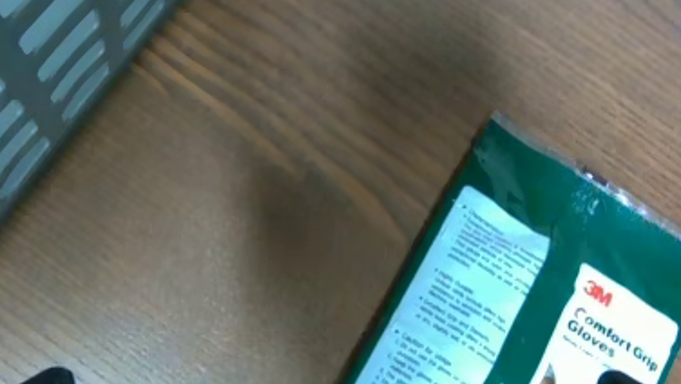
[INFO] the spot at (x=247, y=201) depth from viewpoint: 279 mm.
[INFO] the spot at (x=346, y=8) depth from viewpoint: 313 mm.
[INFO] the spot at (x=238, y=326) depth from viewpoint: 265 mm.
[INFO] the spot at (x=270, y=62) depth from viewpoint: 298 mm.
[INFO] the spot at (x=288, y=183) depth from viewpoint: 285 mm.
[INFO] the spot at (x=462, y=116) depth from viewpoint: 310 mm.
